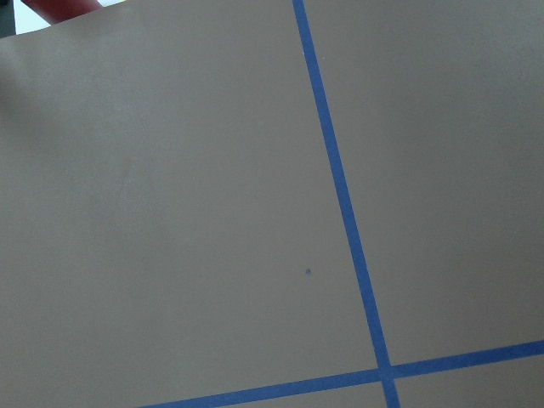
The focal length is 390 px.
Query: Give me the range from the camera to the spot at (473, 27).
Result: 34.5 centimeters
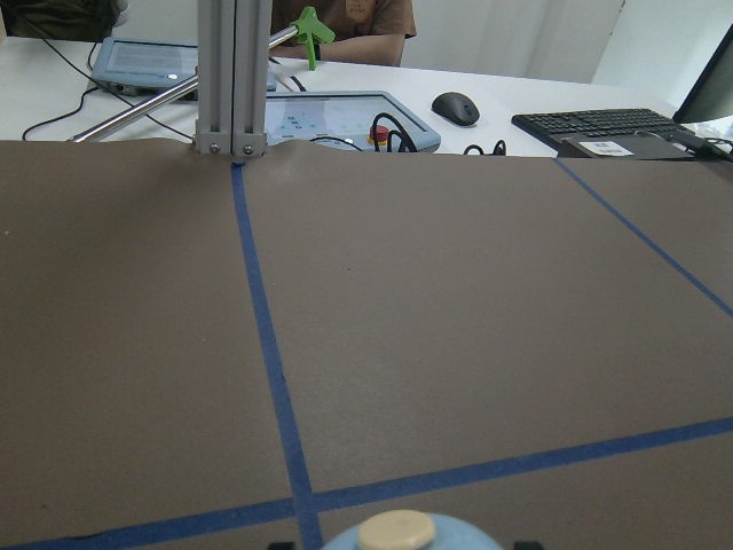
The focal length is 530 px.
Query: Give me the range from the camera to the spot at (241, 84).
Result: 49.3 centimeters
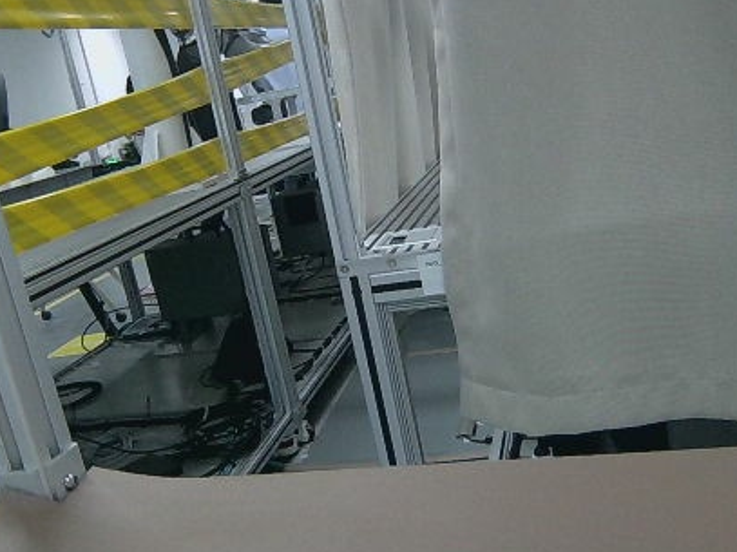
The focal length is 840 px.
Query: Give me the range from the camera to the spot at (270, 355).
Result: 242.3 centimeters
